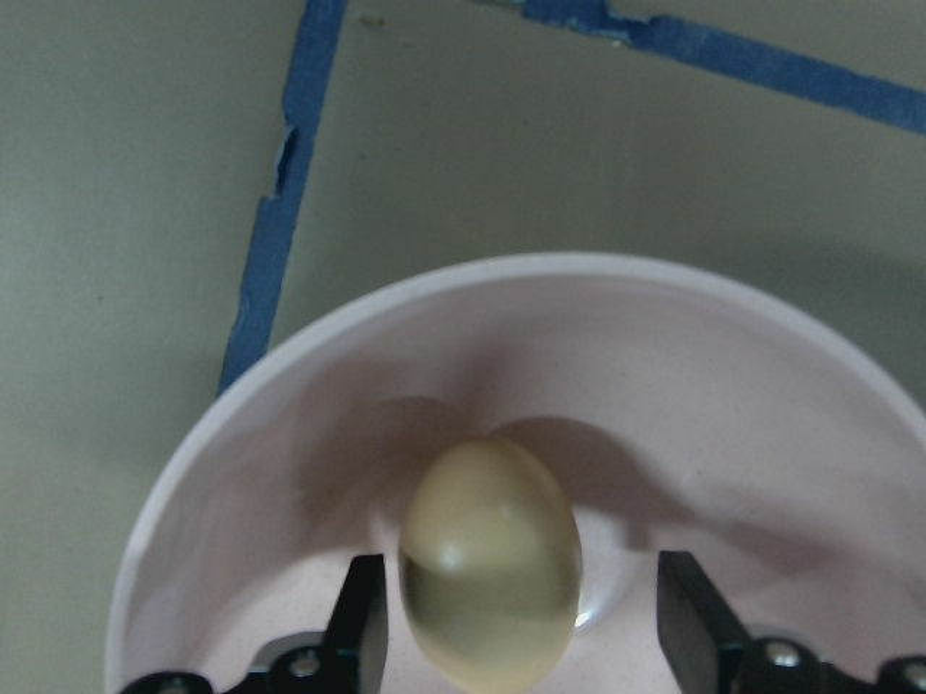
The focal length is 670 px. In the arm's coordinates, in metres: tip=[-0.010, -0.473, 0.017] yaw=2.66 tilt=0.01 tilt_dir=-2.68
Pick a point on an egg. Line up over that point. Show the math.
Egg: pixel (489, 553)
Where the gripper would land: (519, 589)
Error right in the image ~ -0.007 m
Error up in the image ~ 0.018 m
Image right, in the arm's axes = (cos(yaw), sin(yaw)) = (cos(2.66), sin(2.66)) = (-0.886, 0.463)
Image up, in the arm's axes = (-sin(yaw), cos(yaw)) = (-0.463, -0.886)
Move = error right * image right + error up * image up = -0.007 * (-0.886, 0.463) + 0.018 * (-0.463, -0.886) = (-0.002, -0.019) m
Goal = tip + move = (-0.010, -0.473) + (-0.002, -0.019) = (-0.012, -0.492) m
Distance to move = sqrt((-0.002)**2 + (-0.019)**2) = 0.019 m
Already lined up (within 0.02 m)? 0.019 < 0.02, so yes
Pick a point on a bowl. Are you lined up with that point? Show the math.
Bowl: pixel (705, 420)
Where the gripper would land: (519, 589)
Error right in the image ~ 0.043 m
Error up in the image ~ 0.041 m
Image right, in the arm's axes = (cos(yaw), sin(yaw)) = (cos(2.66), sin(2.66)) = (-0.886, 0.463)
Image up, in the arm's axes = (-sin(yaw), cos(yaw)) = (-0.463, -0.886)
Move = error right * image right + error up * image up = 0.043 * (-0.886, 0.463) + 0.041 * (-0.463, -0.886) = (-0.057, -0.016) m
Goal = tip + move = (-0.010, -0.473) + (-0.057, -0.016) = (-0.067, -0.489) m
Distance to move = sqrt((-0.057)**2 + (-0.016)**2) = 0.059 m
Lined up (within 0.02 m)? 0.059 >= 0.02, so no
